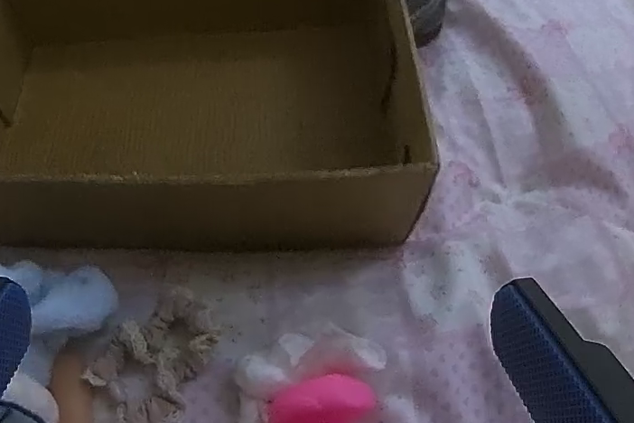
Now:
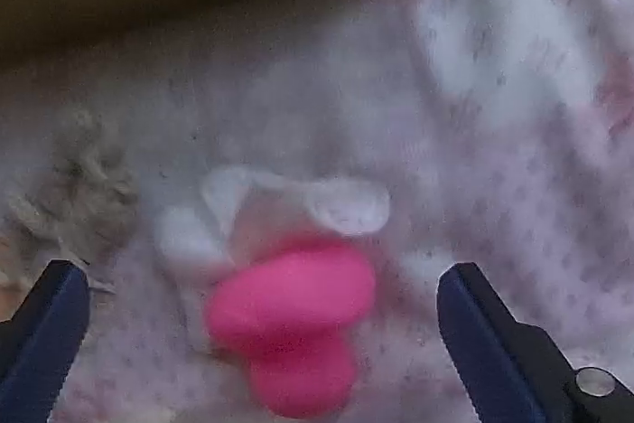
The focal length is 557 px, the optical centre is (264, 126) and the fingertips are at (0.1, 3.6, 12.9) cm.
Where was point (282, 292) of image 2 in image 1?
[330, 389]
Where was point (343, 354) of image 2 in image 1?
out of view
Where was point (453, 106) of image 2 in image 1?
[421, 319]
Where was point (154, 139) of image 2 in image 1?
[233, 318]
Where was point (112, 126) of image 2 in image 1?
[209, 303]
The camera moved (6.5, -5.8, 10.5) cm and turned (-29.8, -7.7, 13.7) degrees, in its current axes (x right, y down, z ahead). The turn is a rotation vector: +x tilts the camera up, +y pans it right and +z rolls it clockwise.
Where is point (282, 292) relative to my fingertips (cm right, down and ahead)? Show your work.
In image 1: (330, 389)
Lens distortion: too large to triangulate
Estimated depth ≈ 12.3 cm
Right of the camera = (x - centre x) * depth / focal length = (282 - 264) * 12.3 / 557 = 0.4 cm
Down from the camera = (y - centre y) * depth / focal length = (292 - 126) * 12.3 / 557 = 3.7 cm
From the fingertips = (right, down, depth) - fingertips = (0.4, 3.7, 12.3) - (0.1, 3.6, 12.9) = (0.3, 0.1, -0.6) cm
Between the fingers? yes
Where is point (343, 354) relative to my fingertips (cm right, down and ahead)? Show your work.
In image 1: out of view, so can't triangulate
Estimated depth ≈ 13.4 cm
Right of the camera ≈ 2.0 cm
Down from the camera ≈ 5.9 cm
From the fingertips = (right, down, depth) - fingertips = (2.0, 5.9, 13.4) - (0.1, 3.6, 12.9) = (1.9, 2.3, 0.5) cm
Between the fingers? no
